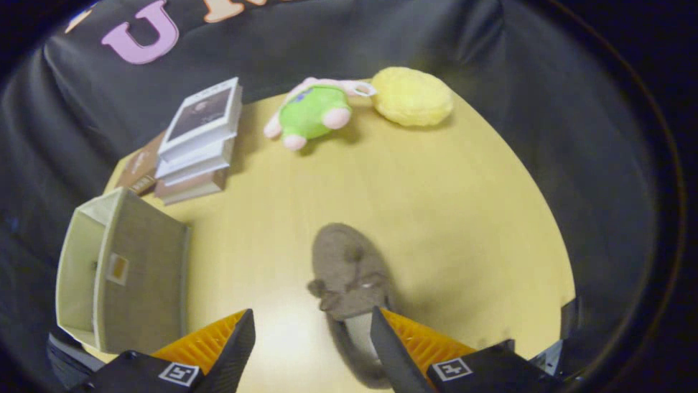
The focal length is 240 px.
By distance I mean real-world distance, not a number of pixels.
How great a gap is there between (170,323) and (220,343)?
0.299 meters

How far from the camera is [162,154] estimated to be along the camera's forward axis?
0.367 m

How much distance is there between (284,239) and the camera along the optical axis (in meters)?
0.341

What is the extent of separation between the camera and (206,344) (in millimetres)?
74

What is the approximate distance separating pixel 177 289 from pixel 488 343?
19.17 inches

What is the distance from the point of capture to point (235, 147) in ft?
1.622

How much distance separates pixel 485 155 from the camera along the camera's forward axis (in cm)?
40.6

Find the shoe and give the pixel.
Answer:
[349, 276]

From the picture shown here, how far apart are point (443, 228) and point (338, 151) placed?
247 millimetres

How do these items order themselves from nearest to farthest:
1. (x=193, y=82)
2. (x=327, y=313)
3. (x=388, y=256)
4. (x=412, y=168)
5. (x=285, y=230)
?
(x=327, y=313) → (x=388, y=256) → (x=285, y=230) → (x=412, y=168) → (x=193, y=82)

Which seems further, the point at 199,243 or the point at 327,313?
the point at 199,243

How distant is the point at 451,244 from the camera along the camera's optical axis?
0.307m

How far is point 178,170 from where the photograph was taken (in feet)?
1.214

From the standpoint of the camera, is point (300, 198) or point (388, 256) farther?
point (300, 198)

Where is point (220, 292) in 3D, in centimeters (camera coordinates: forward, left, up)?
(28.9, 19.3, -16.4)

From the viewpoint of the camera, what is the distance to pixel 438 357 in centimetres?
7.5

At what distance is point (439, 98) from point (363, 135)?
18.1 cm

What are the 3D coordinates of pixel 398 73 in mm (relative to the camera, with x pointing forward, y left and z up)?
(423, -113, 296)
